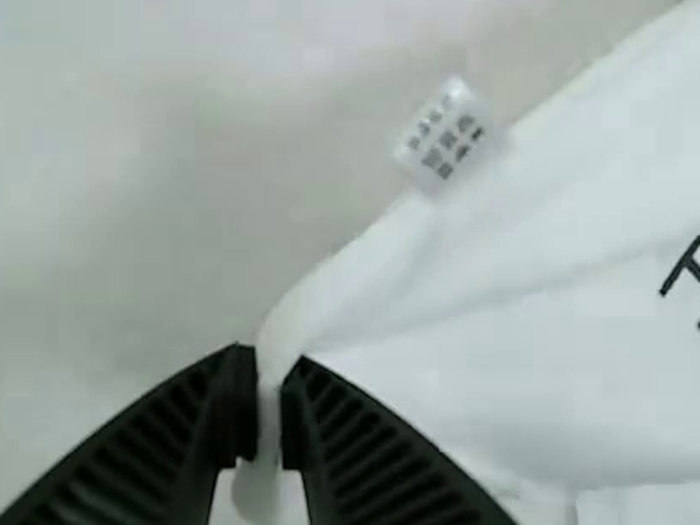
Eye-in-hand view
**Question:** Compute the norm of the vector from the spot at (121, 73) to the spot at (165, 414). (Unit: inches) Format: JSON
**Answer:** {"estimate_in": 3}

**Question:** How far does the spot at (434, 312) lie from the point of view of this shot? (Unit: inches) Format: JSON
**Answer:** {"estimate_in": 7}

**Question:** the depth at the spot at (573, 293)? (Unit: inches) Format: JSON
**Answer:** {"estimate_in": 7}

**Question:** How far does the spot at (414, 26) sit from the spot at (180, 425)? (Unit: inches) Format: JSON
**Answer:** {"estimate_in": 4}

